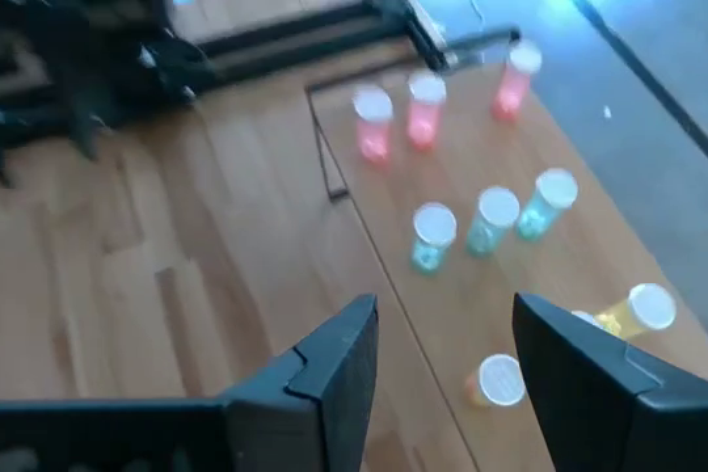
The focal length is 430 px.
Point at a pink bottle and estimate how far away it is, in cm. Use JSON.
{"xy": [428, 92], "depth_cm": 31.0}
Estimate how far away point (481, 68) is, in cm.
40.3
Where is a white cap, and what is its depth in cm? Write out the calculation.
Position in the image: (434, 220)
Opposite edges: (413, 224), (455, 224)
Span in the image = 455 − 413 = 42 px
Real span ≈ 2.7 cm
Distance from the camera = focal length × real span ÷ span in the image = 430 × 2.7 ÷ 42 = 27.6 cm
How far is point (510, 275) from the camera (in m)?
0.322
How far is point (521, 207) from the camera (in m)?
0.348
